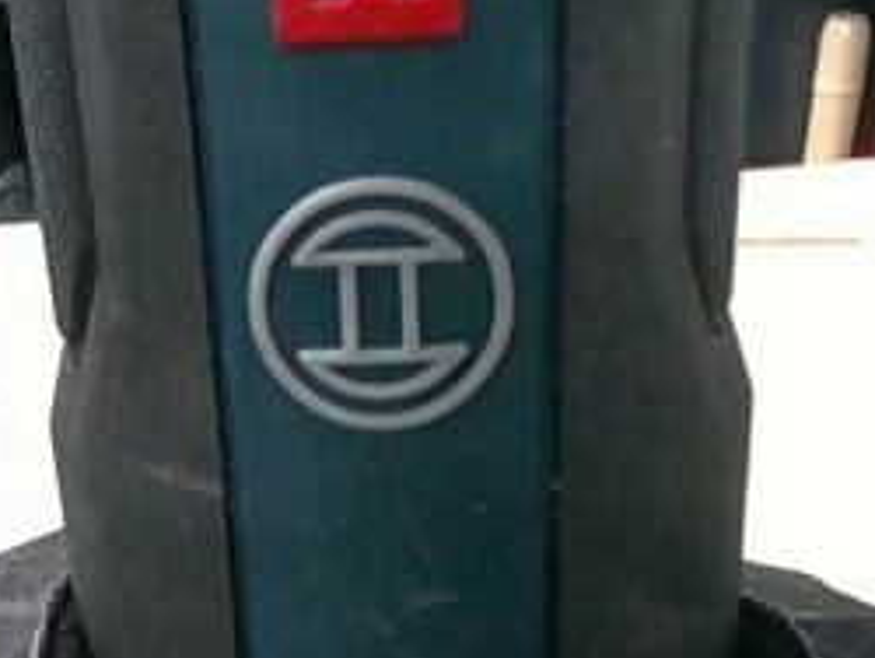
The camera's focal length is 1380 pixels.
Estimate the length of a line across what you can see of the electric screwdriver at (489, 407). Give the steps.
Real size ≈ 3.5 cm
Endpoints: (57, 407), (747, 407)
Apparent size = 747 − 57 = 690 px
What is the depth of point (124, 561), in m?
0.069
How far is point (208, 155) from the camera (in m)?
0.061
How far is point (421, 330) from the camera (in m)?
0.062
